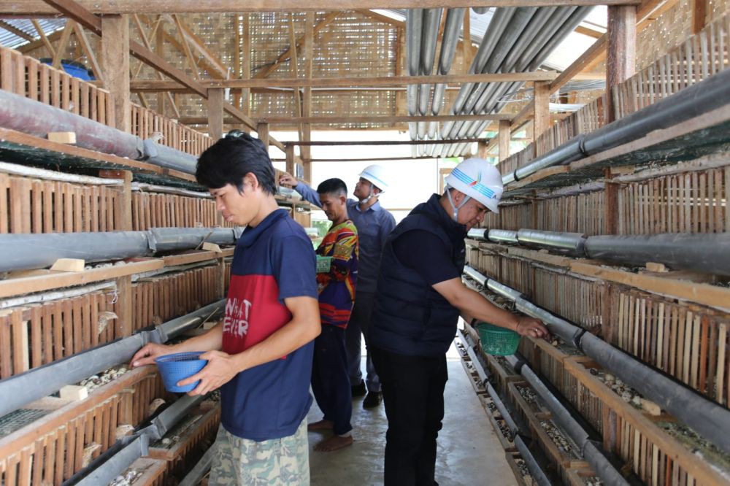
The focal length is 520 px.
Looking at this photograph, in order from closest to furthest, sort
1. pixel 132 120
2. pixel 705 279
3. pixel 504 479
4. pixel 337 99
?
pixel 705 279 < pixel 132 120 < pixel 504 479 < pixel 337 99

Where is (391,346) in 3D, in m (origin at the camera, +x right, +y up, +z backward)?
(0.13, -0.50, -2.50)

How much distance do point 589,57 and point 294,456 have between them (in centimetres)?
295

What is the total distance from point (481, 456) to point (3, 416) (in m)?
2.91

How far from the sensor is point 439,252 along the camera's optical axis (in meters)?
2.31

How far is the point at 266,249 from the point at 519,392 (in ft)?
8.64

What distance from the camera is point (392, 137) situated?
13164 millimetres

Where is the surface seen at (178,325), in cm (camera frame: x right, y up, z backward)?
(-101, -45, -280)

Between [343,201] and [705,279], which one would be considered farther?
[343,201]

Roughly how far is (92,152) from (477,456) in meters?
3.07

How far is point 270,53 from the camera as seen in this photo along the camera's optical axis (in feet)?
34.3

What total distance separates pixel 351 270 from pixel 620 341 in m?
1.91

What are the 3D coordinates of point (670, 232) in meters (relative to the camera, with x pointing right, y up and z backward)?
(1.15, 0.04, -1.94)

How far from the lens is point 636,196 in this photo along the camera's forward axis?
222 cm

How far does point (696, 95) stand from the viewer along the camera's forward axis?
1478 millimetres

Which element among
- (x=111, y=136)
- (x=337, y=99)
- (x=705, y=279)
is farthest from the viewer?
(x=337, y=99)

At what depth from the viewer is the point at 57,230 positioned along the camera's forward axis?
200 cm

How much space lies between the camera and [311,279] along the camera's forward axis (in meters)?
1.69

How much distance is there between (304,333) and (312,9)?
165 centimetres

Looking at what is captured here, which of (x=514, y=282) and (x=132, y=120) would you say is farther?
(x=514, y=282)

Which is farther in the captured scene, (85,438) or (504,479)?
(504,479)

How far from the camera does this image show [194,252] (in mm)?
3027

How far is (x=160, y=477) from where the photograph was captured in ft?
8.41
